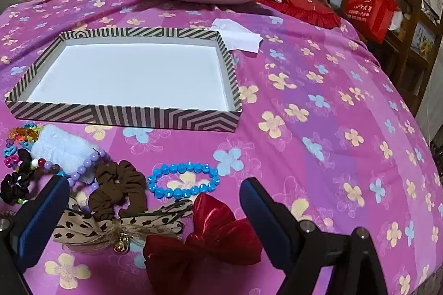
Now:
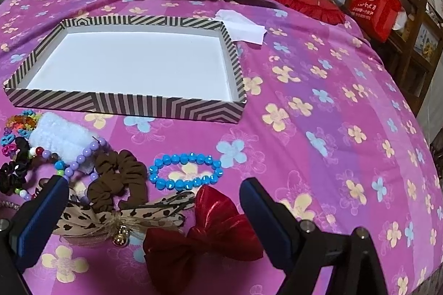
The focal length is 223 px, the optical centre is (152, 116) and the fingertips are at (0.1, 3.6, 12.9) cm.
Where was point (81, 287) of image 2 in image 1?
[84, 293]
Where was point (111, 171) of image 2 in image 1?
[111, 181]
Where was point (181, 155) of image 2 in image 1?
[179, 164]
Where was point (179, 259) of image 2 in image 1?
[178, 264]
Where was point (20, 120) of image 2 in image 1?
[22, 132]
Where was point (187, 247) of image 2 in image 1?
[186, 253]
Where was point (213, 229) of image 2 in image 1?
[211, 235]
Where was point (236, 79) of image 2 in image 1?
[232, 88]
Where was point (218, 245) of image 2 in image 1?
[216, 251]
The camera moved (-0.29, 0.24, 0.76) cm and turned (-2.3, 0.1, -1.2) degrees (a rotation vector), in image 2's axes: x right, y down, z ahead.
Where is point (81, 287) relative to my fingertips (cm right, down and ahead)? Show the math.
Same point in image 1: (84, 293)
Lens distortion: too large to triangulate
Depth ≈ 14.5 cm
Right of the camera ≈ -6.2 cm
Down from the camera ≈ 15.1 cm
Offset = (right, down, depth) - fingertips = (-6.2, 15.1, 14.5) - (0.1, 3.6, 12.9) = (-6.3, 11.5, 1.6) cm
Is that point where the fingertips would close? no
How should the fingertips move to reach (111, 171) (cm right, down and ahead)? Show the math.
Same point in image 1: (111, 181)
Lens distortion: small
Corrected for the turn = (111, 181) rotated by (2.3, -0.1, 1.2) degrees = (110, 171)
Disparity in x = 110 - 111 = -1 px, too small to triangulate
Depth ≈ 20.5 cm
Right of the camera ≈ -3.9 cm
Down from the camera ≈ 5.3 cm
Offset = (right, down, depth) - fingertips = (-3.9, 5.3, 20.5) - (0.1, 3.6, 12.9) = (-4.0, 1.7, 7.6) cm
Is that point where the fingertips would close? no
